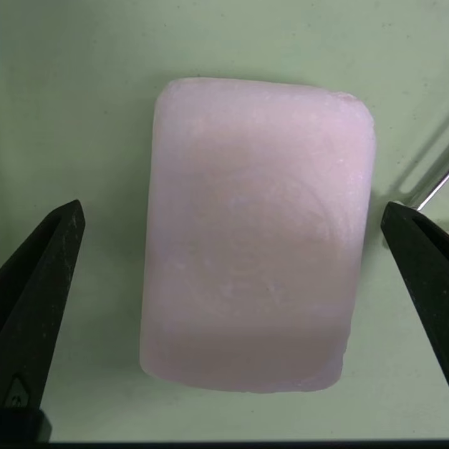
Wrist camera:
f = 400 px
the white soap-like bar estimated length	8.7cm
width of the white soap-like bar	6.0cm
